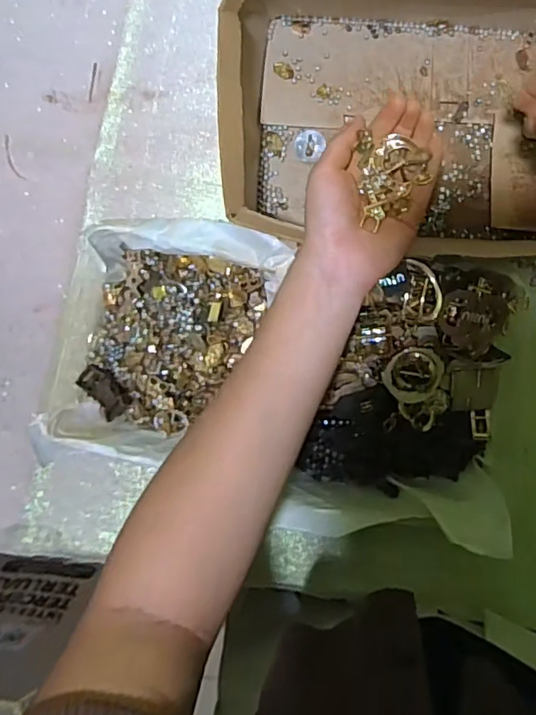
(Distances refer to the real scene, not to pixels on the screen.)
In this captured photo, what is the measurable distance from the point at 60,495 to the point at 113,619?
0.258 metres

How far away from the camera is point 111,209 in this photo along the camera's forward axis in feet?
1.612

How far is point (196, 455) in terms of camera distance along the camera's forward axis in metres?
0.332

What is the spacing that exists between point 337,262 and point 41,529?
36.5 cm

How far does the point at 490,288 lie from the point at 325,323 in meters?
0.149

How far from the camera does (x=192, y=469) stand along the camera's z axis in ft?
1.082

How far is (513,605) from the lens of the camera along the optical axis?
0.496m

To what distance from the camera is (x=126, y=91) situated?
473 mm

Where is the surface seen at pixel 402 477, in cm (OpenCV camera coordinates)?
(11.4, 9.2, 47.0)

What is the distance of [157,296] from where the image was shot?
1.473 feet

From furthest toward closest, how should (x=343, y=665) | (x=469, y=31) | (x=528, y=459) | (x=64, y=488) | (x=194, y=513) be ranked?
(x=64, y=488) > (x=528, y=459) > (x=469, y=31) > (x=343, y=665) > (x=194, y=513)

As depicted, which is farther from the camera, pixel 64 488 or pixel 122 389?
pixel 64 488

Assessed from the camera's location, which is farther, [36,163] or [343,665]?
[36,163]

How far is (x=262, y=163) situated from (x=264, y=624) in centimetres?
40.8

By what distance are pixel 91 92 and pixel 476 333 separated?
39.9 centimetres

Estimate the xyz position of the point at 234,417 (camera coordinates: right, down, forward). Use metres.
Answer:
(-0.015, 0.028, 0.332)

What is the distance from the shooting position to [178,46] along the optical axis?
1.511 ft

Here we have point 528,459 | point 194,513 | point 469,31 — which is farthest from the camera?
point 528,459

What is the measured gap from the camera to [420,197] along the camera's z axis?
333 millimetres

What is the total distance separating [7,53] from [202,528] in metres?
0.438

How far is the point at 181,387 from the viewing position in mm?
468

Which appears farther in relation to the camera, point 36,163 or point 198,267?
point 36,163

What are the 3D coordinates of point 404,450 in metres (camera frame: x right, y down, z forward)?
(0.113, 0.070, 0.457)
